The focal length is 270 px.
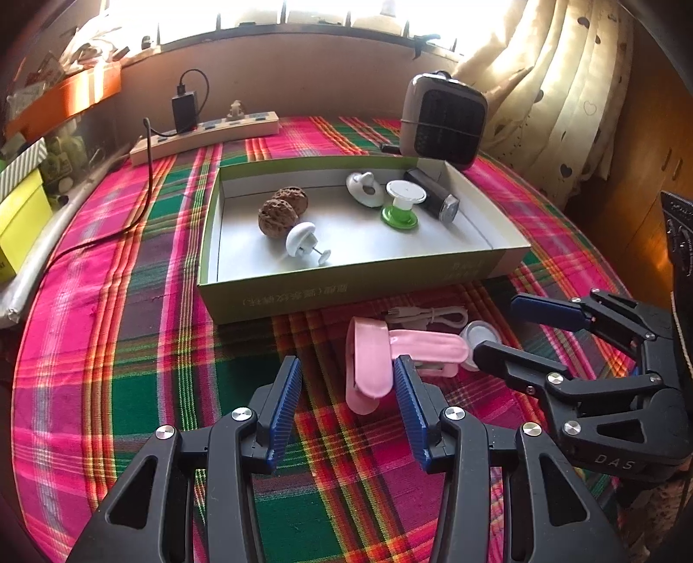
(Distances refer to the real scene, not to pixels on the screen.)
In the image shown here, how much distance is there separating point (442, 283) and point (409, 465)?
12.0 cm

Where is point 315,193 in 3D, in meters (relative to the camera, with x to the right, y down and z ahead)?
(-0.029, -0.095, 0.239)

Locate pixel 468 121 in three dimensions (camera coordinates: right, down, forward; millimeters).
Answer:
(160, -226, 268)

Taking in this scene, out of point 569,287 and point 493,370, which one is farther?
point 569,287

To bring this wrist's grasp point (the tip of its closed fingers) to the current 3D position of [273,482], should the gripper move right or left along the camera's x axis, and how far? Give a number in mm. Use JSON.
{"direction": "left", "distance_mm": 33}

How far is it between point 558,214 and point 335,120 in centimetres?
44.7

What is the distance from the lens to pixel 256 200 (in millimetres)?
223

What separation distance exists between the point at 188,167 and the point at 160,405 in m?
0.30

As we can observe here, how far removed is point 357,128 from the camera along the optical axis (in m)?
0.41

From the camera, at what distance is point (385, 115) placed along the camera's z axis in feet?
1.72

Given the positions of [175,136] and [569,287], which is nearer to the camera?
[569,287]

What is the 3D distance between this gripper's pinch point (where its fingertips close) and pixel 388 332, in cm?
2.7

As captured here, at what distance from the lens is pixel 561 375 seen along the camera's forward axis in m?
0.09

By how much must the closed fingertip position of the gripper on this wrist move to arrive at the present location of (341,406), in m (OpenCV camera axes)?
(-0.002, 0.022, -0.005)

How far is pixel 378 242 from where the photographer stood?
0.672ft

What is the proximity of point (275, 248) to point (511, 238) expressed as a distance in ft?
0.64

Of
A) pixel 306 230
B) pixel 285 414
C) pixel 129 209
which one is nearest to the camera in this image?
pixel 285 414

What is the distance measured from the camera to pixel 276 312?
0.15 meters

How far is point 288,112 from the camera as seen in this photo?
0.47 meters

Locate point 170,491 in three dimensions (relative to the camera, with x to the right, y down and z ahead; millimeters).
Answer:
(-44, 50, 42)

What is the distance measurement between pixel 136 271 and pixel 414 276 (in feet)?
0.68

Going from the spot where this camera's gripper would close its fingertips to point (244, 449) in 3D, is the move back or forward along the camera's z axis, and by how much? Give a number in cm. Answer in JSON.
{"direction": "back", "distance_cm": 6.5}

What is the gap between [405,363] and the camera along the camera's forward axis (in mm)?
107

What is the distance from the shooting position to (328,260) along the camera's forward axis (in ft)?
0.61

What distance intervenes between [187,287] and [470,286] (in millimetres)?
205

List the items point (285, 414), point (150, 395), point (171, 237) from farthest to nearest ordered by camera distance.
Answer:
1. point (171, 237)
2. point (150, 395)
3. point (285, 414)

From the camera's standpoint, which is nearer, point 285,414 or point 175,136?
point 285,414
